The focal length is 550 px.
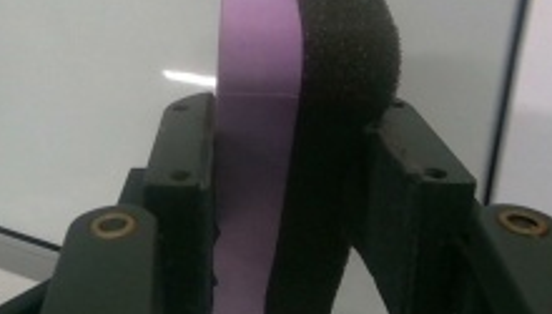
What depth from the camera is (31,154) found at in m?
0.228

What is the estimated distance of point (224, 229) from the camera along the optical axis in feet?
0.362

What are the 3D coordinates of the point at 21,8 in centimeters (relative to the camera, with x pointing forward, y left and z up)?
(21.9, 10.8, 6.3)

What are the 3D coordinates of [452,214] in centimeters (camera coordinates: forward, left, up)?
(7.8, -2.4, -0.8)

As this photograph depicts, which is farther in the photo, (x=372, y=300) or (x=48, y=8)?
(x=48, y=8)

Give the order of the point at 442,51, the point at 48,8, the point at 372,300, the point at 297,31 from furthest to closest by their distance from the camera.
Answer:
1. the point at 48,8
2. the point at 372,300
3. the point at 442,51
4. the point at 297,31

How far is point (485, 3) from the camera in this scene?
0.168 meters

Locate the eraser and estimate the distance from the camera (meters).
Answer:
(294,169), 0.097 meters

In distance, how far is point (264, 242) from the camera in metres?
0.113

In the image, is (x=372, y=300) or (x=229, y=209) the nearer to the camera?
(x=229, y=209)

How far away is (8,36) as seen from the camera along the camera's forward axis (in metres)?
0.223

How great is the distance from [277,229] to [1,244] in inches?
8.30

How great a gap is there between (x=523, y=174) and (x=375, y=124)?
0.201 m

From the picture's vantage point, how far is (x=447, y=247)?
0.080 m

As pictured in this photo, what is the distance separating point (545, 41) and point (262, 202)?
0.281m

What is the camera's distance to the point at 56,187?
0.226 metres

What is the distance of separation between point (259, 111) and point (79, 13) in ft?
0.495

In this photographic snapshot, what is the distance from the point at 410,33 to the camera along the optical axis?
0.575 ft
